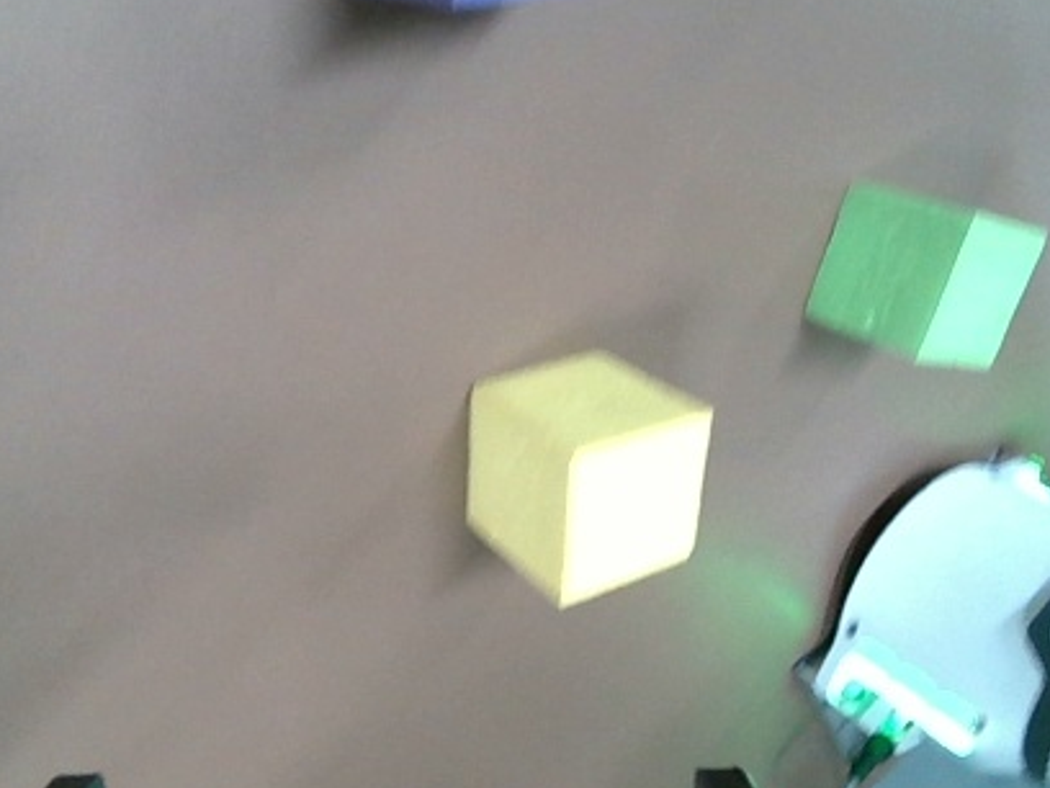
Picture this frame reflected across its vertical center line. On which side of the yellow block located at (x=585, y=449), left or right, does the green cube located at (x=922, y=276) land?
Left.
In a pixel editor, which arrow, left or right, would you hold to drag a marker placed on the yellow block located at (x=585, y=449) over to the green cube located at (x=922, y=276)?
Right.
